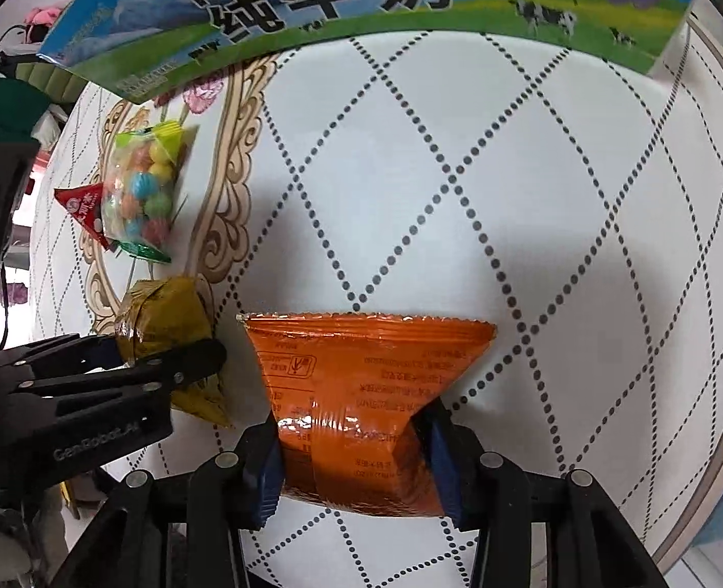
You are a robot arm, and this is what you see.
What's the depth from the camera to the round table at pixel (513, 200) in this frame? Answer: 10.4 centimeters from the camera.
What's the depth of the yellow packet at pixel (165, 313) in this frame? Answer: 13.2 centimeters from the camera.
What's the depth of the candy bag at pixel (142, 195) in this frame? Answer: 14.9 centimeters from the camera.
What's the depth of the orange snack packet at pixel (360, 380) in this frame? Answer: 9.1 centimeters from the camera.
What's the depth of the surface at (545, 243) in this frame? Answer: 10.0 centimeters from the camera.
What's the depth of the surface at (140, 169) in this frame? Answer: 14.9 centimeters from the camera.
